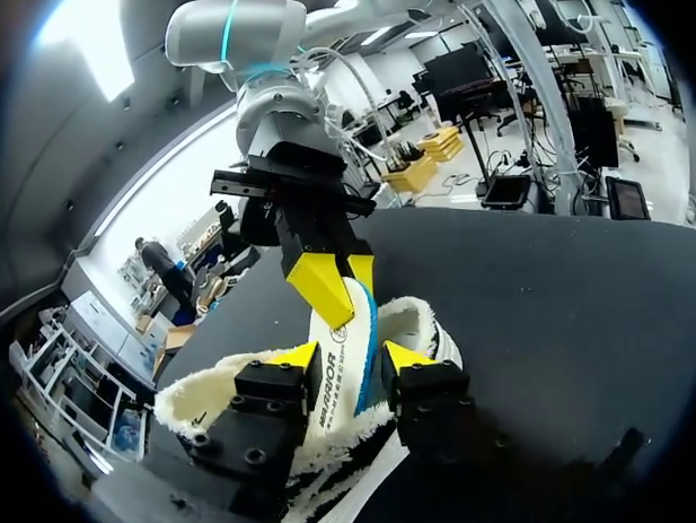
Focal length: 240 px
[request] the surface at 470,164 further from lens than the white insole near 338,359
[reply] yep
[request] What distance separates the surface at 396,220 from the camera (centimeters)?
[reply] 34.0
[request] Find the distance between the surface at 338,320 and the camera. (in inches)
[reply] 4.8
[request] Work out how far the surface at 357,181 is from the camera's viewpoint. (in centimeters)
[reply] 190.0
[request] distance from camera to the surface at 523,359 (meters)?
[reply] 0.114
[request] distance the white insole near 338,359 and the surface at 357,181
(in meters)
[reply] 1.919
